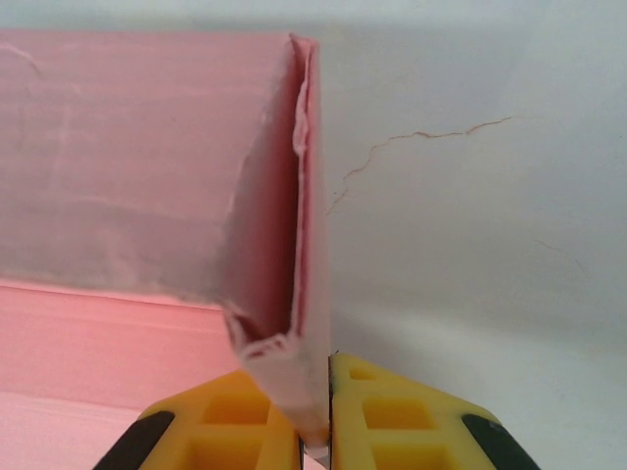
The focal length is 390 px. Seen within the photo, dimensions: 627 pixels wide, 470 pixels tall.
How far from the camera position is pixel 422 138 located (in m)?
0.20

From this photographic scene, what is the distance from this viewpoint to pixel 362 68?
8.57 inches

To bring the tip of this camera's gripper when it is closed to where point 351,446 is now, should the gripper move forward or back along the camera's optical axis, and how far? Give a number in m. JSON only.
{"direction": "back", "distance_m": 0.038}

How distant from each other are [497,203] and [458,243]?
0.091ft

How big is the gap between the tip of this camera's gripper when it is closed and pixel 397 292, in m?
0.10

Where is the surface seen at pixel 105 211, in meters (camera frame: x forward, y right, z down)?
(0.070, -0.038, -0.004)

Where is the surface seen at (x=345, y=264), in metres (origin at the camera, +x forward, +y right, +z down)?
(0.191, 0.017, 0.015)

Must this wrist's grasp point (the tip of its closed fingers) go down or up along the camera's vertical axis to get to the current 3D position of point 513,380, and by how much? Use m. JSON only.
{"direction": "down", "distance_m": 0.030}

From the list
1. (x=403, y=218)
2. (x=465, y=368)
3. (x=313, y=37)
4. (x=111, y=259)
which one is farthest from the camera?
(x=313, y=37)

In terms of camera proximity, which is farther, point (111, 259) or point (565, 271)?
point (565, 271)

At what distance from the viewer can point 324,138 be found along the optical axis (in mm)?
210

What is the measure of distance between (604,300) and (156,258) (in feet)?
0.62

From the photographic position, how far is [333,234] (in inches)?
7.72

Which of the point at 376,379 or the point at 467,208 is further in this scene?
the point at 467,208

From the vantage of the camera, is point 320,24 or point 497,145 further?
point 320,24

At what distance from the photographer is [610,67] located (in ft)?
0.64

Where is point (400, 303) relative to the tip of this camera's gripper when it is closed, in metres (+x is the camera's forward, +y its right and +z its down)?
(0.089, 0.041, -0.001)

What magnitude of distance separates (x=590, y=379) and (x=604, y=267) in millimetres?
50

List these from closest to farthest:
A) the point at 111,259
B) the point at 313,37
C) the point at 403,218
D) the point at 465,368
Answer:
the point at 111,259 → the point at 465,368 → the point at 403,218 → the point at 313,37

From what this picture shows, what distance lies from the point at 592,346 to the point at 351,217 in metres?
0.12

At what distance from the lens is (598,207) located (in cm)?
18.0

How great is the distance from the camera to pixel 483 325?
175 millimetres

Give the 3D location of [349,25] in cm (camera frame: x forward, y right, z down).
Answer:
(22.6, 2.2, -12.4)

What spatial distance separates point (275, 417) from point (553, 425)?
0.15 m

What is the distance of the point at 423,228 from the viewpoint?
0.623ft

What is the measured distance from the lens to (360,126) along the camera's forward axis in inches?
8.23

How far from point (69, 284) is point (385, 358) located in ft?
0.47
